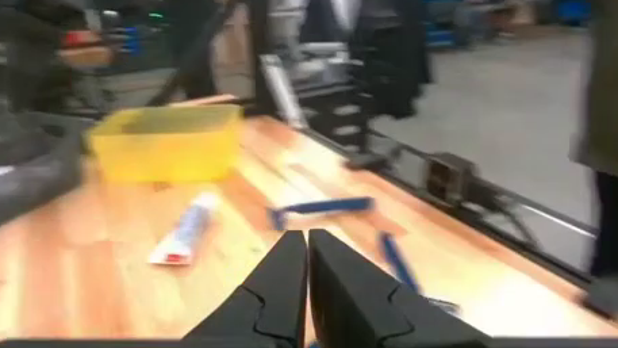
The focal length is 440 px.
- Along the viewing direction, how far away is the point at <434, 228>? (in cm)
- 44.6cm.
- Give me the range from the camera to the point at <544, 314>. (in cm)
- 33.5cm.
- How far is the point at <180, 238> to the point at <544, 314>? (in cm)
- 30.5cm.
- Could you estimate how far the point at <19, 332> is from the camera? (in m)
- 0.317m.
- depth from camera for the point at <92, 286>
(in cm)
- 36.7cm.
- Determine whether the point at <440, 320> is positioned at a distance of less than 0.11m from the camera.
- Yes.
